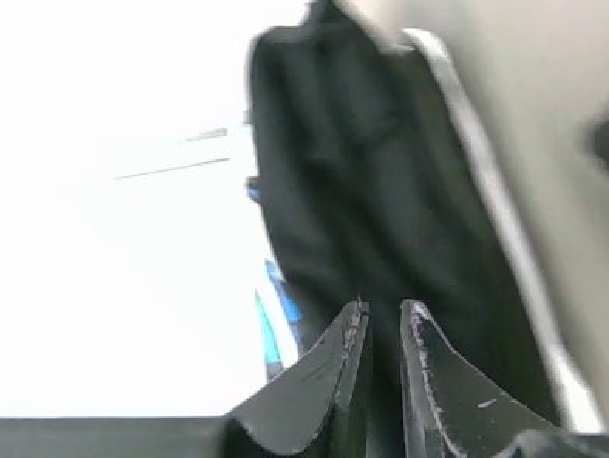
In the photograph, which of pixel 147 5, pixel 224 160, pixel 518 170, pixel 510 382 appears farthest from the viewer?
pixel 224 160

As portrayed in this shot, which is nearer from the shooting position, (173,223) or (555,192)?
(555,192)

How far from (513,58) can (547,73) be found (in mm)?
19

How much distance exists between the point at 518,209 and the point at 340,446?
15.6 cm

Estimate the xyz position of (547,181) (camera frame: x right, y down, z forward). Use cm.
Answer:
(8.2, -1.6, 19.5)

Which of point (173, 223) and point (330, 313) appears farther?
point (173, 223)

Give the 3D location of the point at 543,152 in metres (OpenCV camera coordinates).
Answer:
(0.080, -0.026, 0.194)

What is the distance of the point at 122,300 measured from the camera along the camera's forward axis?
41.9 centimetres

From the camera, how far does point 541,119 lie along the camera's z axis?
19.1 centimetres

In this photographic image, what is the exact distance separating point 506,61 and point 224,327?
280mm

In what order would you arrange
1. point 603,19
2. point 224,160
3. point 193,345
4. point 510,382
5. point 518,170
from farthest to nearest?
point 224,160 → point 193,345 → point 518,170 → point 510,382 → point 603,19

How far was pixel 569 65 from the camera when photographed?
173 mm

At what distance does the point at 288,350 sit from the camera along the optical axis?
329 millimetres

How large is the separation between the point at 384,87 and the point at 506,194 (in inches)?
2.41

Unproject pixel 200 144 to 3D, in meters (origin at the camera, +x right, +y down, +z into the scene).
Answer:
(-0.074, -0.061, 0.450)

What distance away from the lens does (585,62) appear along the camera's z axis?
0.546 feet

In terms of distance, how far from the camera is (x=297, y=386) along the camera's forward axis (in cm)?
9.2

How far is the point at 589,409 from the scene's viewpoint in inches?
7.52

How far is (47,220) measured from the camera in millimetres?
433

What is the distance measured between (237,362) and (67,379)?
105mm

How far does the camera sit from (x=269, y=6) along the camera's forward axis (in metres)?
0.363

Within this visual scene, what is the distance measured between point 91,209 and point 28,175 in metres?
0.044

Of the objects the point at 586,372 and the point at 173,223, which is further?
the point at 173,223
